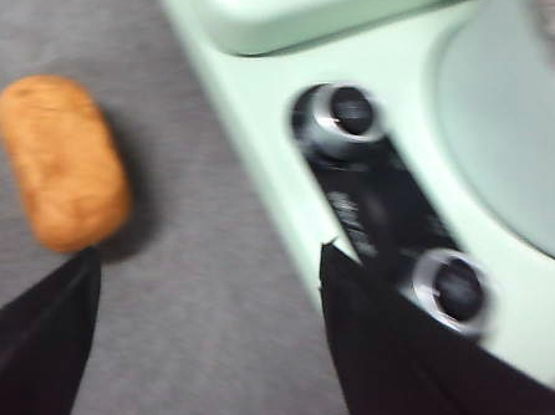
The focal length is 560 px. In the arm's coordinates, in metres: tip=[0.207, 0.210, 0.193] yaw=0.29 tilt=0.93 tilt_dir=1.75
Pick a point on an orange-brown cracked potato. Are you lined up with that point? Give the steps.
Orange-brown cracked potato: pixel (60, 162)
Spot straight below the gripper: (156, 375)
Offset right in the picture ≈ -0.053 m
Offset up in the picture ≈ 0.082 m
Picture right, in the arm's axes = (cos(yaw), sin(yaw)) = (cos(0.29), sin(0.29)) = (0.958, 0.286)
Picture up, in the arm's axes = (-sin(yaw), cos(yaw)) = (-0.286, 0.958)
Move = offset right × picture right + offset up × picture up = -0.053 × (0.958, 0.286) + 0.082 × (-0.286, 0.958) = (-0.074, 0.063) m
New position = tip + move = (0.207, 0.210) + (-0.074, 0.063) = (0.133, 0.273) m
Distance to move = √((-0.074)² + 0.063²) = 0.097 m
Lined up (within 0.02 m)? 0.097 ≥ 0.02, so no
